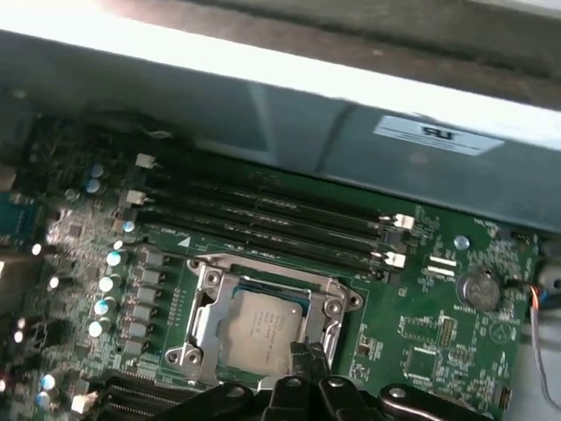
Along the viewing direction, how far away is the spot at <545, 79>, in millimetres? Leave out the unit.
51
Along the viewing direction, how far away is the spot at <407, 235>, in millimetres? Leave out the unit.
199
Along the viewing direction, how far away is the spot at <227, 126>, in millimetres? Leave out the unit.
152
